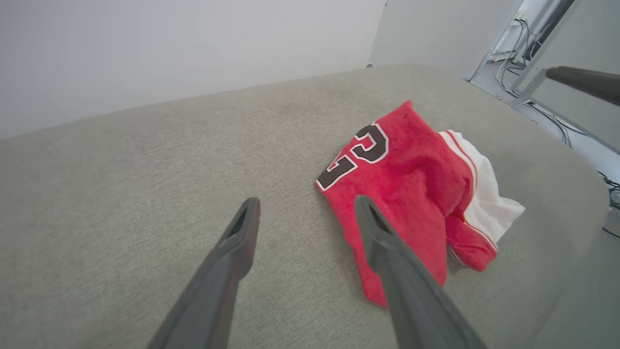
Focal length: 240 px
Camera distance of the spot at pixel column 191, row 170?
26.3 cm
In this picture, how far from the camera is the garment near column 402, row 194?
23.7 cm
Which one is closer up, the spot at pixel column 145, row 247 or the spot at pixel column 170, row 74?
the spot at pixel column 145, row 247
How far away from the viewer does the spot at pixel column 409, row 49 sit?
98.5 cm
